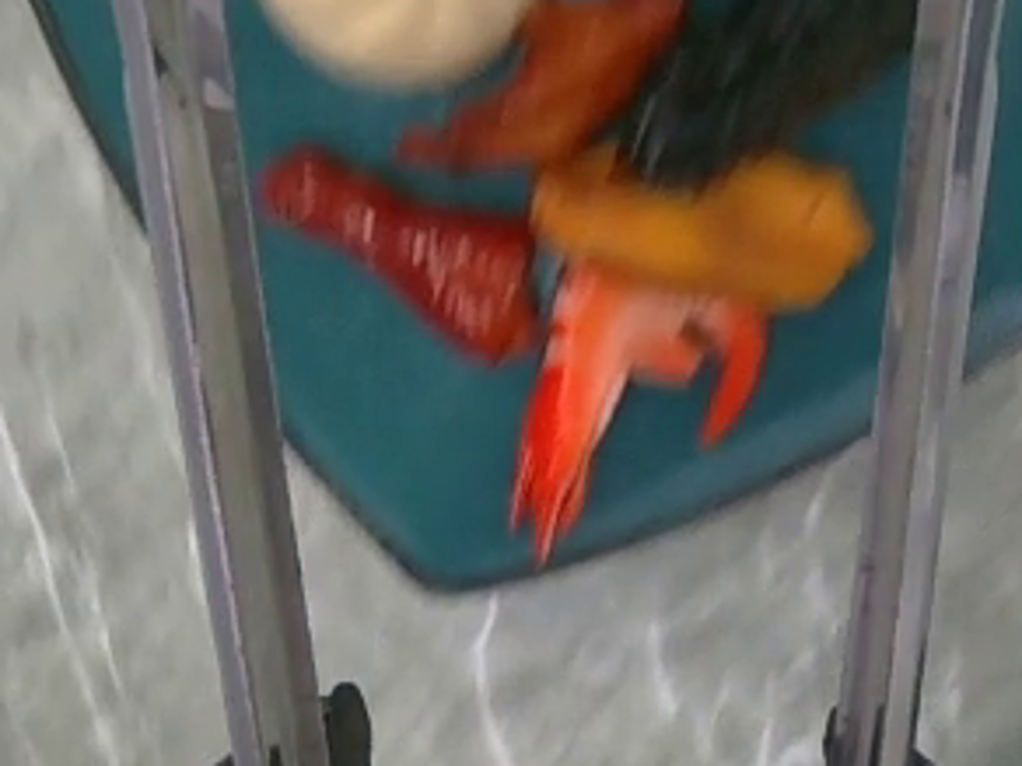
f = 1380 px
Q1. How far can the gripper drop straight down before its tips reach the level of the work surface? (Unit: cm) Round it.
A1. about 18 cm

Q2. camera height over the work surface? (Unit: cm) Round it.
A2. about 31 cm

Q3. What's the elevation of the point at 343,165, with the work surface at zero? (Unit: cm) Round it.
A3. about 2 cm

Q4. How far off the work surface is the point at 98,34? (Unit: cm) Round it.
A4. about 2 cm

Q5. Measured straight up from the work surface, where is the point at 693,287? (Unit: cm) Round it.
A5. about 3 cm

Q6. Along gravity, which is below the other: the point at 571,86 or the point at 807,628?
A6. the point at 807,628

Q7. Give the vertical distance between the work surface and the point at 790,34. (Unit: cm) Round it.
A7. about 3 cm

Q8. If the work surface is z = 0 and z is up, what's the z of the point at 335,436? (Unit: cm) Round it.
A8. about 2 cm

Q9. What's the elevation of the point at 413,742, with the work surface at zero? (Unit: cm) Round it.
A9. about 0 cm

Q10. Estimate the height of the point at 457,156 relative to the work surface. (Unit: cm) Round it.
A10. about 3 cm

